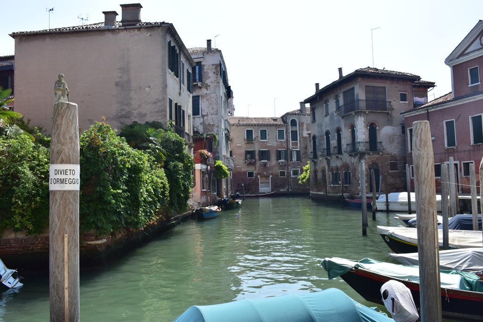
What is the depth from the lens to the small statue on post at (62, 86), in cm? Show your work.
Edges: (61, 73), (62, 102)
True size parallel to the image plane ≈ 33.7 cm
Apparent size = √((62 − 61)² + (102 − 73)²) = 29 px
Focal length ≈ 420 px
Distance = focal length × true size / apparent size = 420 × 33.7 / 29 = 488.1 cm
